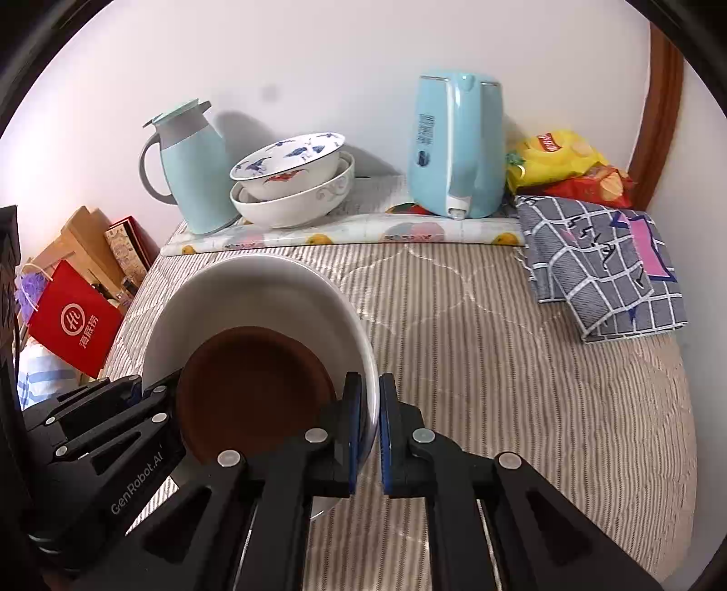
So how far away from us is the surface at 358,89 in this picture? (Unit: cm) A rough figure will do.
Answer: Approximately 35cm.
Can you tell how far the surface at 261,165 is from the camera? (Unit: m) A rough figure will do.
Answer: Roughly 0.41m.
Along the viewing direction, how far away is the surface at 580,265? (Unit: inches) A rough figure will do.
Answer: Roughly 9in from the viewpoint.
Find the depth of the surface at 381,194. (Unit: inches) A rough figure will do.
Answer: About 17in from the camera.
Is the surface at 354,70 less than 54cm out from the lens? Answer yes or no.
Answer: yes
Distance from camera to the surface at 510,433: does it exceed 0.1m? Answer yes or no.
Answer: yes
